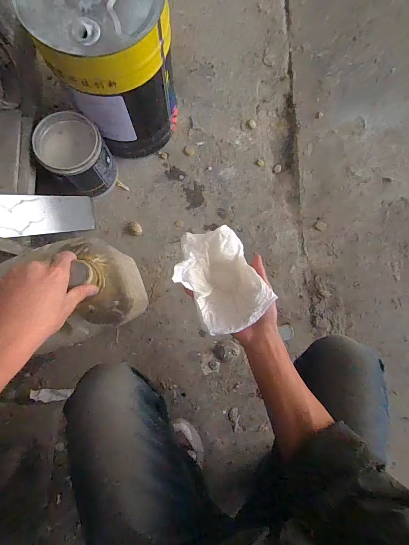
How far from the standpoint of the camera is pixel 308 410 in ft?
1.251

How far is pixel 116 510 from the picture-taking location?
1.236 feet

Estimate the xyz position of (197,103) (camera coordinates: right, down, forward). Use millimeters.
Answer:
(-20, -507, 823)

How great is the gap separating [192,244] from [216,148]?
501mm

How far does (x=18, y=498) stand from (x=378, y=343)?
0.979 m

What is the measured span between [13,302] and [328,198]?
799mm

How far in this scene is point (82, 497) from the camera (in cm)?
38.5

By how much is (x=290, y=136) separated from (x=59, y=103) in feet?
2.180

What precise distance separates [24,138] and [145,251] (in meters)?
0.382

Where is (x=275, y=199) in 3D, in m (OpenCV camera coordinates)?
(0.209, -0.216, 0.808)

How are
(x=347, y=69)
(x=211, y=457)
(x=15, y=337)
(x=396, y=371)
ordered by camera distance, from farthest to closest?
(x=347, y=69)
(x=396, y=371)
(x=211, y=457)
(x=15, y=337)

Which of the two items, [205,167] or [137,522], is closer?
[137,522]

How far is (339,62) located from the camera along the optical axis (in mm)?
845

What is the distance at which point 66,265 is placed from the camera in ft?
1.127

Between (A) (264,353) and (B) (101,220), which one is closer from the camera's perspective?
(A) (264,353)

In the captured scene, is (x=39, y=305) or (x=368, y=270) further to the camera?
(x=368, y=270)

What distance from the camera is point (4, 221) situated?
576 mm

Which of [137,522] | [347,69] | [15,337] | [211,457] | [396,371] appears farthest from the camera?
[347,69]

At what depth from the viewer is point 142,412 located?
0.414 m

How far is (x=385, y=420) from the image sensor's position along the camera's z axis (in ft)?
1.514

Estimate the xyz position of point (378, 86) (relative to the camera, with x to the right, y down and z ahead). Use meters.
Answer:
(0.528, -0.566, 0.835)

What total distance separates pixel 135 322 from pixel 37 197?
15.07 inches

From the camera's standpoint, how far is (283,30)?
872 millimetres
